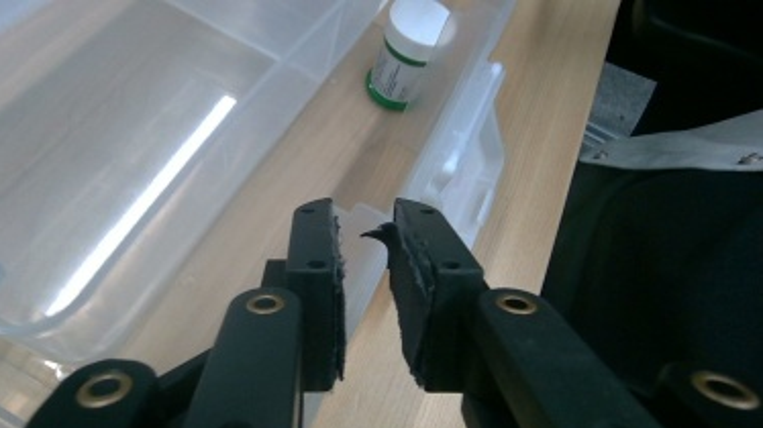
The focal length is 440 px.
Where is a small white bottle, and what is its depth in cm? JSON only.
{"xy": [419, 21], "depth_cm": 24.6}
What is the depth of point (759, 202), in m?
0.227
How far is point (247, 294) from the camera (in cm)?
8.0
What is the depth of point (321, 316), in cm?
8.5
